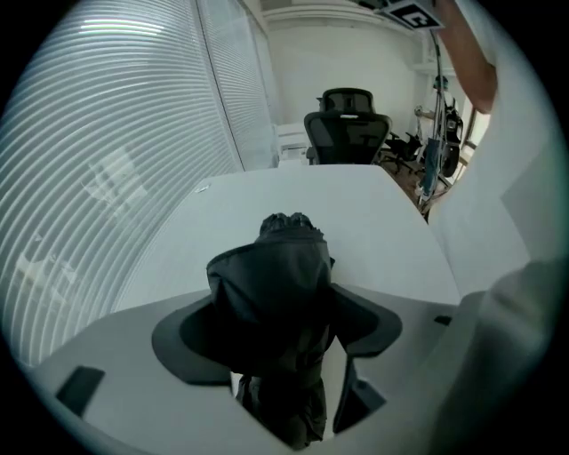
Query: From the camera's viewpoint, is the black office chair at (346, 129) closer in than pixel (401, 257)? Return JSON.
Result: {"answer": false}
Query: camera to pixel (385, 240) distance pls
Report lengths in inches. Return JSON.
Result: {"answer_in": 6.5}
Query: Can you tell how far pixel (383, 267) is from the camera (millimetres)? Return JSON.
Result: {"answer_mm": 140}
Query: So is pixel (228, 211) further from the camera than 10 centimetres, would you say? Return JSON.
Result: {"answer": true}
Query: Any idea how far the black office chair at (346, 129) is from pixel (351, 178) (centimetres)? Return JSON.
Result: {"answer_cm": 58.3}
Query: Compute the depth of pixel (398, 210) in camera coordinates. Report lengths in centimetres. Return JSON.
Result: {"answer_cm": 19.9}
